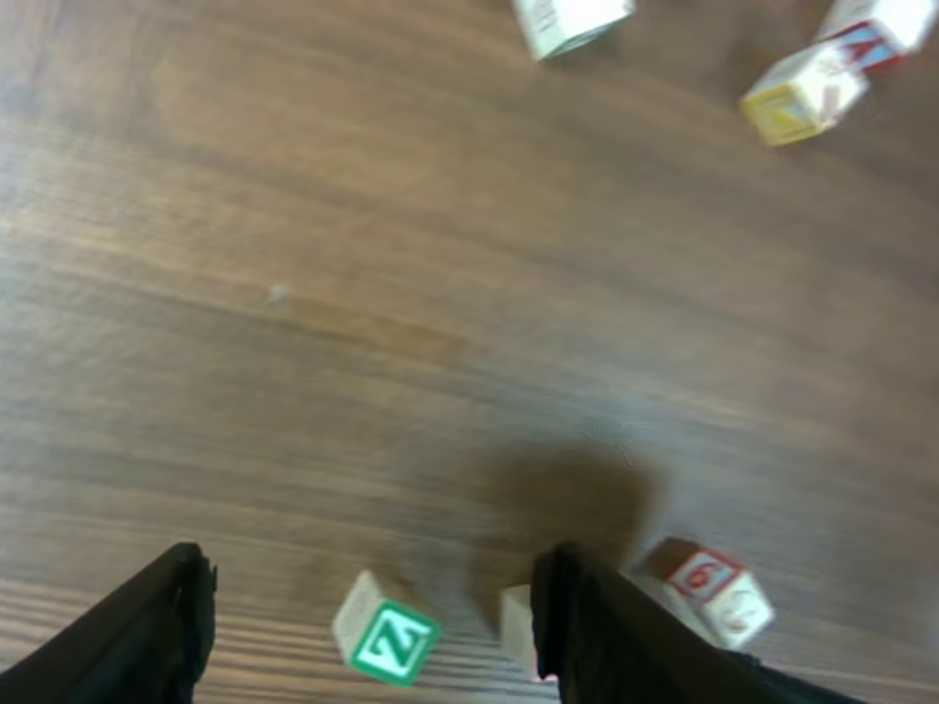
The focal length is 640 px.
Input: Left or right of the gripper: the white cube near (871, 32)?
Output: Right.
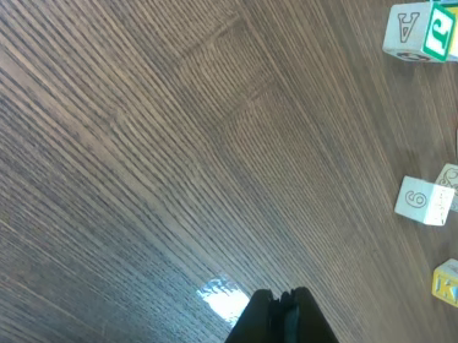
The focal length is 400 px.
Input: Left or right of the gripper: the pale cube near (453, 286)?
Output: Right.
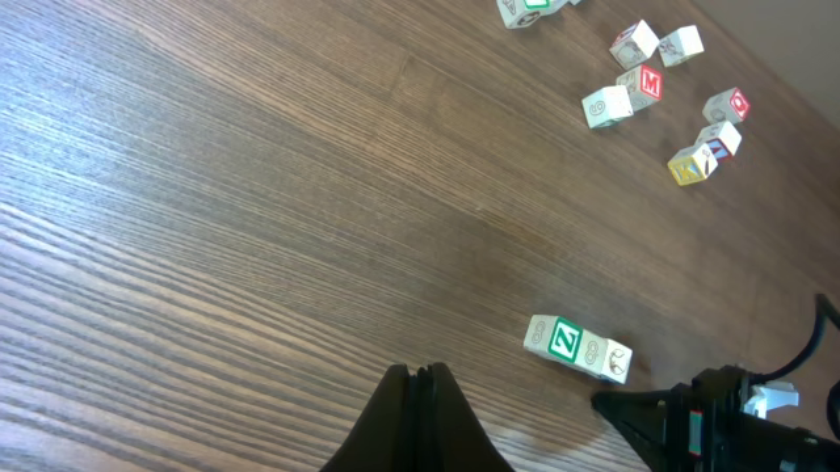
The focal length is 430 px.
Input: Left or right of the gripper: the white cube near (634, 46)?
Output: Right.
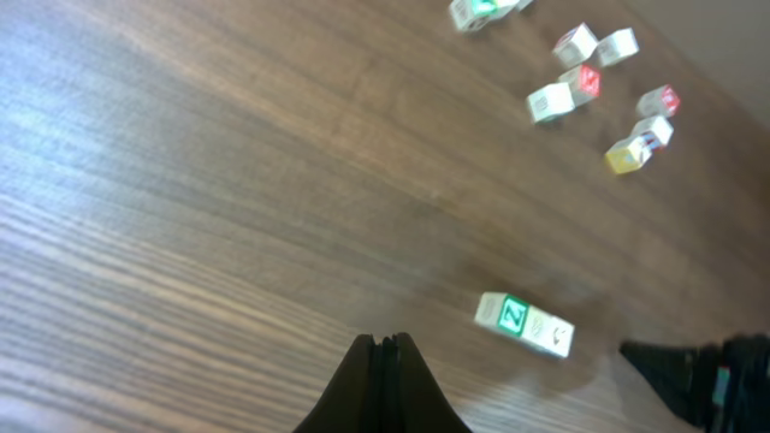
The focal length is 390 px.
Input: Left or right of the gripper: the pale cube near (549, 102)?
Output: Right.
